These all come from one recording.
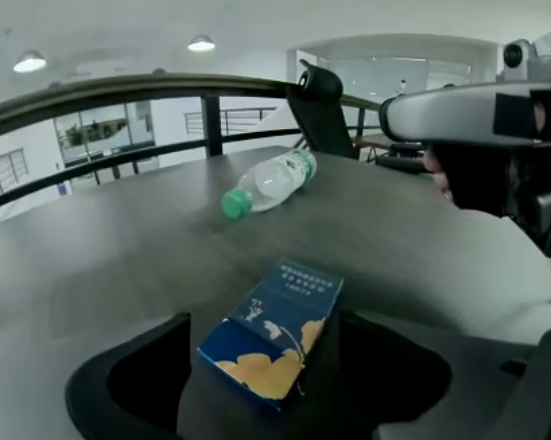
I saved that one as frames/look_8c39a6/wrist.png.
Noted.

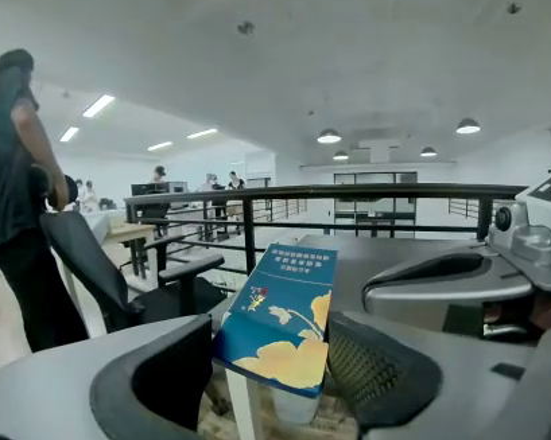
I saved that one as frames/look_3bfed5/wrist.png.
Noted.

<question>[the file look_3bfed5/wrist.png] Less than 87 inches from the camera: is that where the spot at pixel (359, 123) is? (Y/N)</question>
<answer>N</answer>
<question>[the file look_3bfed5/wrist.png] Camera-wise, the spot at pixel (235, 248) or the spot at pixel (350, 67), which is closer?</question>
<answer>The spot at pixel (235, 248)</answer>
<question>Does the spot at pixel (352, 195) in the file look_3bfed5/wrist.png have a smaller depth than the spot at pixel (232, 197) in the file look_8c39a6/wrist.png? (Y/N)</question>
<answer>N</answer>
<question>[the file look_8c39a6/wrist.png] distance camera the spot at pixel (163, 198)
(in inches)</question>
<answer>~13 inches</answer>
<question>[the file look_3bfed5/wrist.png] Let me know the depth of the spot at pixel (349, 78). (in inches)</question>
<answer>~141 inches</answer>
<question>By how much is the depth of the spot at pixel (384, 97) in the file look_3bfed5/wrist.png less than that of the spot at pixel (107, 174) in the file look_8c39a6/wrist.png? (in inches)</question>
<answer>66 inches</answer>
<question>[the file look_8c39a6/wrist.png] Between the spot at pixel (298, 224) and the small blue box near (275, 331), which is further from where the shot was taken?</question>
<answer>The spot at pixel (298, 224)</answer>
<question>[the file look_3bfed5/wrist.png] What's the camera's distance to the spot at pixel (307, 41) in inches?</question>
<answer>~105 inches</answer>
